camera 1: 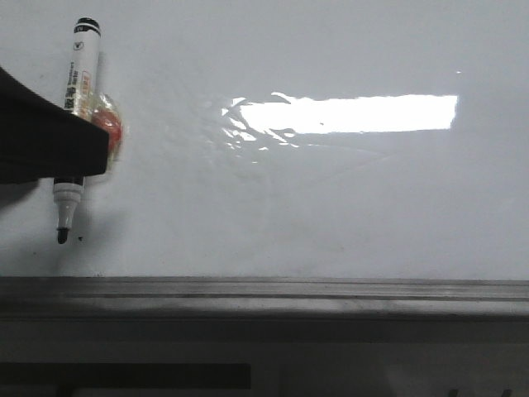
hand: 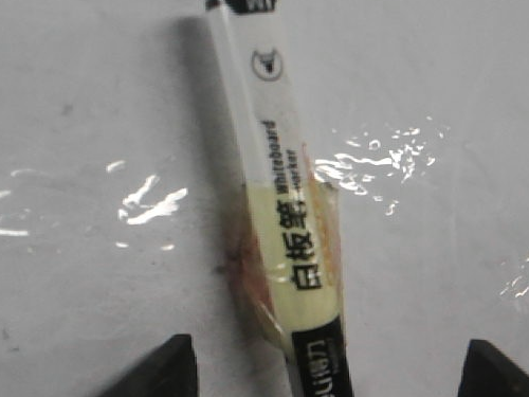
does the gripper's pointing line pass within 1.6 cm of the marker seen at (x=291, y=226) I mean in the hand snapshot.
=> No.
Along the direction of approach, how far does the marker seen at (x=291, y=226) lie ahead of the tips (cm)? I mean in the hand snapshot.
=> Depth-wise, along the approach, the marker seen at (x=291, y=226) lies in front of the fingers by 0.6 cm.
